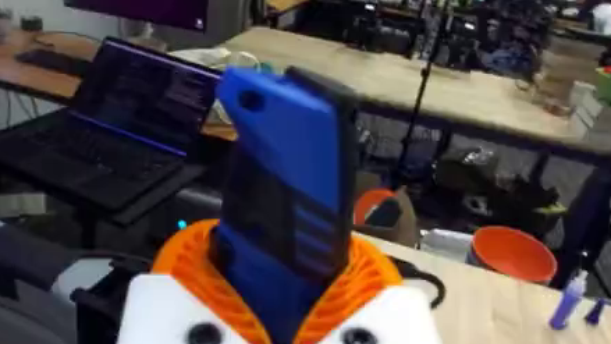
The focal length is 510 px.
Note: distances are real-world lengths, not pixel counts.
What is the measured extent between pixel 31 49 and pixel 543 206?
2.234 metres

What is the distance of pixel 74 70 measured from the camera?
1.660 meters

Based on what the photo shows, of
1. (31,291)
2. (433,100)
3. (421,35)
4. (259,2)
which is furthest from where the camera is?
(421,35)

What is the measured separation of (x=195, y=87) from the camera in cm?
101.1

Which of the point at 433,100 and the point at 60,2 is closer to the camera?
the point at 433,100

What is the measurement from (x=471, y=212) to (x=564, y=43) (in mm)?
822

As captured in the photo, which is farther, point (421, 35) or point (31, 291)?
point (421, 35)

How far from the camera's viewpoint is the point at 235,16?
270.7 cm

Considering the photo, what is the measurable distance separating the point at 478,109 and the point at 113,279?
1.914 metres

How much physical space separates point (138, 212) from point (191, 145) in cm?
20.2

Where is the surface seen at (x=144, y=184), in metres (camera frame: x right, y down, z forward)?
(-0.279, 0.022, 0.864)

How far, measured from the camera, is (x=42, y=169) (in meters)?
0.847

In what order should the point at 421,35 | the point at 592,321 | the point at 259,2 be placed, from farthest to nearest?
the point at 421,35 > the point at 259,2 > the point at 592,321

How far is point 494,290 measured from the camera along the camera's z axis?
84.3cm

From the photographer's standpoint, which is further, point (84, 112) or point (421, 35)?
point (421, 35)

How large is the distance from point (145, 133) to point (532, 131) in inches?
59.94

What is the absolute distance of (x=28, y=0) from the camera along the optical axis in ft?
7.085

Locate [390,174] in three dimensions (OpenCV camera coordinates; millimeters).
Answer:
(420, 15, 2582)

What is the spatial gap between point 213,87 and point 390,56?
5.886 feet

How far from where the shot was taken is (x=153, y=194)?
33.96 inches

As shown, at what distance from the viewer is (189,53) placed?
4.828ft

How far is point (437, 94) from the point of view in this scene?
2.192 m

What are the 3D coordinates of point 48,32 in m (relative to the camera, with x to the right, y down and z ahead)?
(-1.023, -0.554, 1.982)
